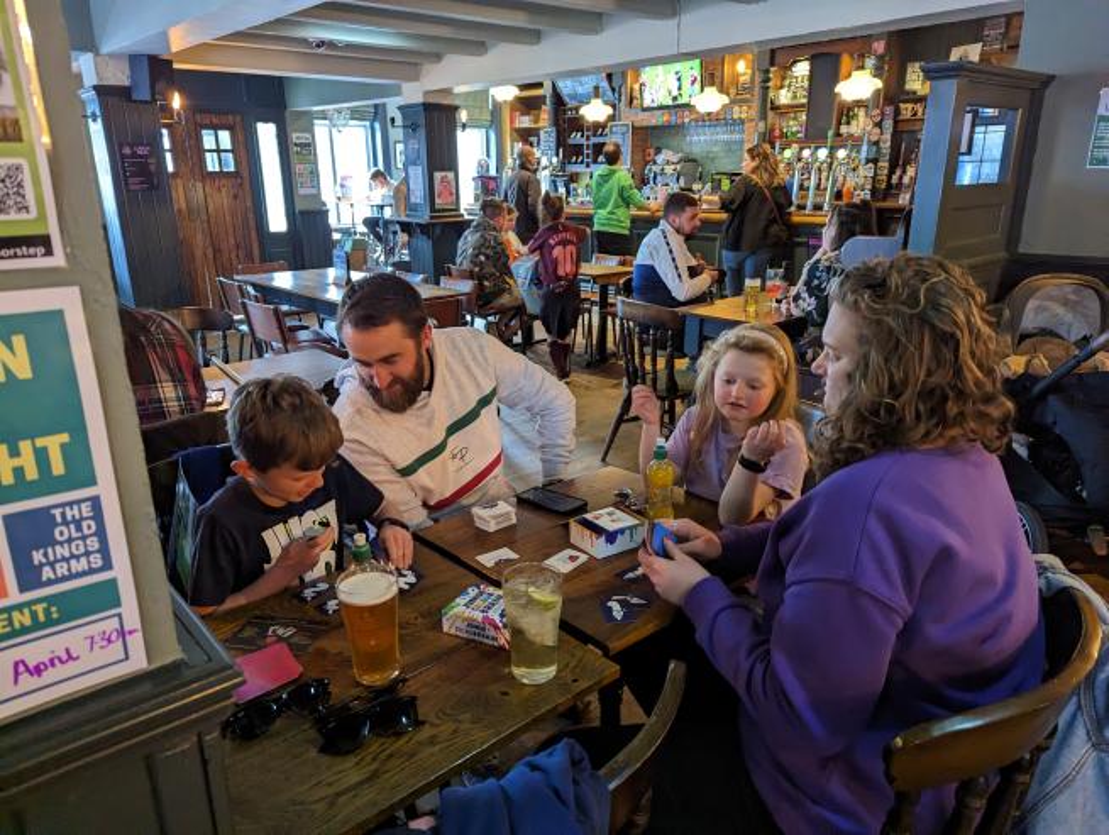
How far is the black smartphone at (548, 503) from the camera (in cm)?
189.5
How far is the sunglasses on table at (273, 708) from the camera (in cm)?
114.5
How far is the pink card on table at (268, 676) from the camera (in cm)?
123.2
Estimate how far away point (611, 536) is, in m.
1.663
